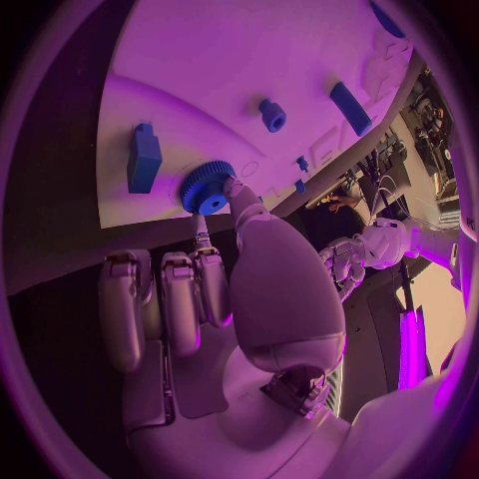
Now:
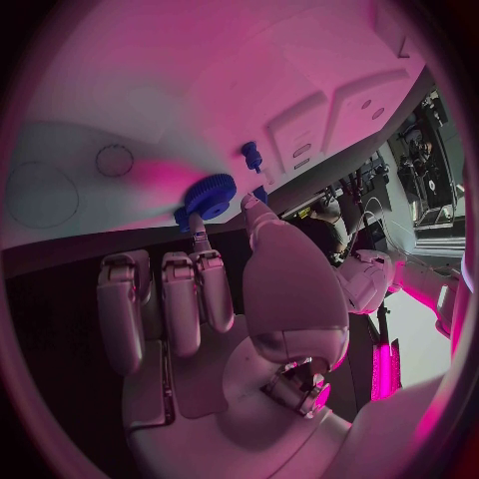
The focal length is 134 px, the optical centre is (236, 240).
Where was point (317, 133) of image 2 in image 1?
[335, 143]
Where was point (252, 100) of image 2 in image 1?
[307, 140]
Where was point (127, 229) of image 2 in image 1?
[221, 213]
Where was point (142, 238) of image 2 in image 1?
[221, 223]
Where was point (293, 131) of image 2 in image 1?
[323, 147]
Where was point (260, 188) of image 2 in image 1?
[300, 181]
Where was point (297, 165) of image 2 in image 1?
[324, 162]
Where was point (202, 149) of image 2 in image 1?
[282, 162]
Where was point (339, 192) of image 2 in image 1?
[359, 174]
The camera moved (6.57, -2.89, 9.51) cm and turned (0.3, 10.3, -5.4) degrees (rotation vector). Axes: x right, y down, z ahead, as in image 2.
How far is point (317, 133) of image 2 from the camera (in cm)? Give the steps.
Match in image 1: (335, 143)
Lens distortion: too large to triangulate
Estimated depth ≈ 10.8 cm
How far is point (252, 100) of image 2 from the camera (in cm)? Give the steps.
Match in image 1: (307, 140)
Lens distortion: too large to triangulate
Estimated depth ≈ 6.3 cm
